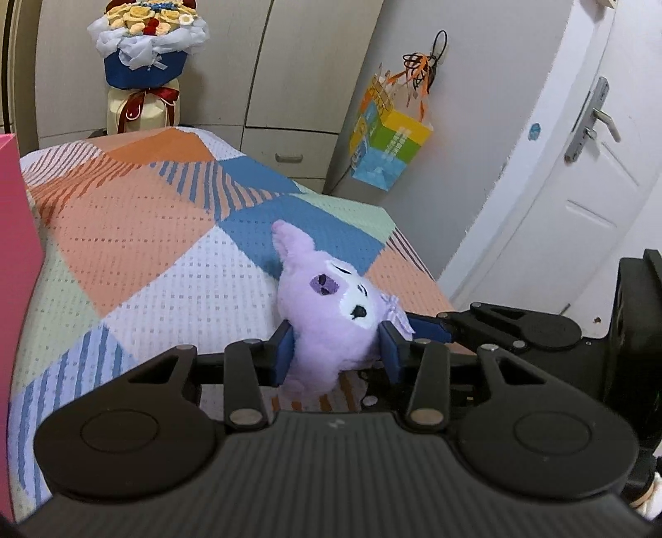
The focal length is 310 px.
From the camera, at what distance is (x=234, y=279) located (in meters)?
0.228

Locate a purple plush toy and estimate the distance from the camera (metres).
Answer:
[331,315], 0.140 metres

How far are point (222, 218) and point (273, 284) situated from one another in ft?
0.232

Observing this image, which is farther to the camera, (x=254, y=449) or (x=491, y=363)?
(x=491, y=363)

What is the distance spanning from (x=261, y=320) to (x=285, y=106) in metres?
0.862

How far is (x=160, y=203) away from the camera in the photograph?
23.0 cm

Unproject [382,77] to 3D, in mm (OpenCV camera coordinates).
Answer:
(128, -467, 712)

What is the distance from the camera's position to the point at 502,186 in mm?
512

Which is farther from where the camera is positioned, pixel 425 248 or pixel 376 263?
pixel 425 248

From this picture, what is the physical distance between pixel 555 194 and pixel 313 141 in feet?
2.573

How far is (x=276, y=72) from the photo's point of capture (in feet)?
2.617

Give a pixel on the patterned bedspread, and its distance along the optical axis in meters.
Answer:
(137, 232), 0.213 meters

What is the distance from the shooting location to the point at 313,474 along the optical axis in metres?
0.043

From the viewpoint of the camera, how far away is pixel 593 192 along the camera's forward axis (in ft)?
1.977

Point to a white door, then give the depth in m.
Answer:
[579, 166], 0.524 m

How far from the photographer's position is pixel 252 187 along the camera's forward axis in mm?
354

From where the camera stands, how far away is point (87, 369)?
0.133 meters

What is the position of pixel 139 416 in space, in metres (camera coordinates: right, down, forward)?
(-0.043, 0.036, 0.051)

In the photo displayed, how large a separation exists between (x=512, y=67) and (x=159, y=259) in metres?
0.632
